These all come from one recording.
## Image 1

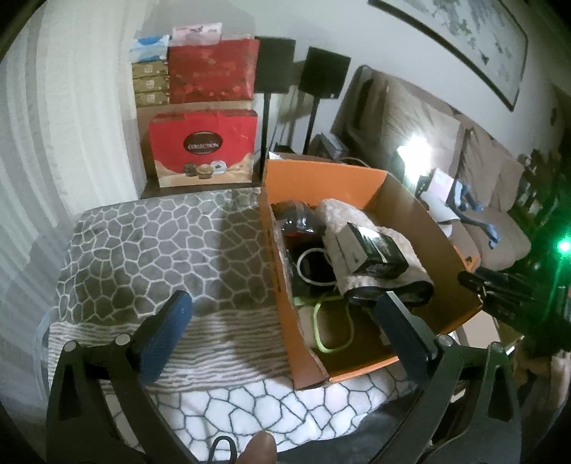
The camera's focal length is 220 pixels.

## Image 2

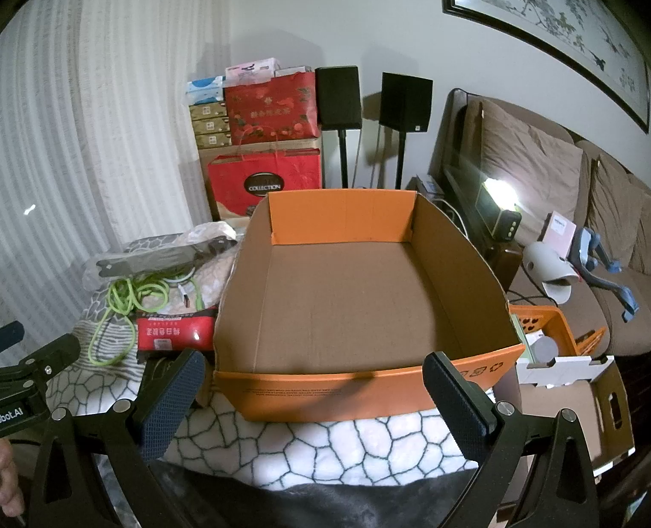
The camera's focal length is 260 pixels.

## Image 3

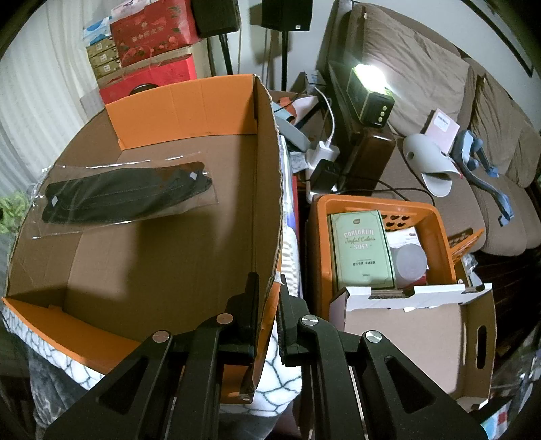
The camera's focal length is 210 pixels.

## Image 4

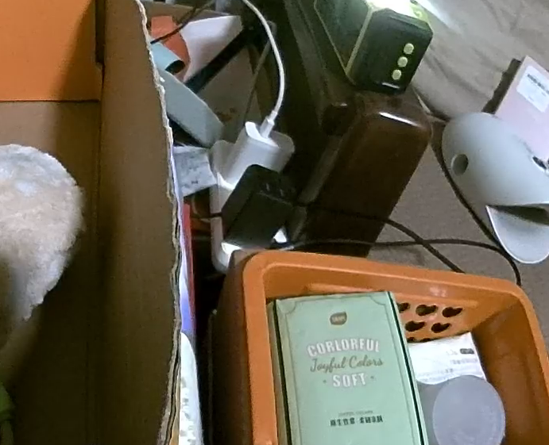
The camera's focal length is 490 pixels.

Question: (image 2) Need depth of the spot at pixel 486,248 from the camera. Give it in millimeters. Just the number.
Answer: 500

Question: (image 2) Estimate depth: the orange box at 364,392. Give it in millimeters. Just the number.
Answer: 165

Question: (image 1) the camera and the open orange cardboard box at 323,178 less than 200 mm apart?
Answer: No.

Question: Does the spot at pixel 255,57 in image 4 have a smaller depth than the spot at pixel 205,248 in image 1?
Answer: No.

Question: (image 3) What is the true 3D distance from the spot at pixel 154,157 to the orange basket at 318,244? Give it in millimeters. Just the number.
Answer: 265

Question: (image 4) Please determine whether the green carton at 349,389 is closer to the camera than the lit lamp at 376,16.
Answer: Yes.

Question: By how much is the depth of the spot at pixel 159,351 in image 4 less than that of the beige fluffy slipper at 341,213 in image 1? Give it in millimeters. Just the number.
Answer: 199

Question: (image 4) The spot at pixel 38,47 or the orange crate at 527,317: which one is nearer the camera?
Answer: spot at pixel 38,47

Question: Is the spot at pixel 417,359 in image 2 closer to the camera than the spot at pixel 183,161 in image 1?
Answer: Yes.

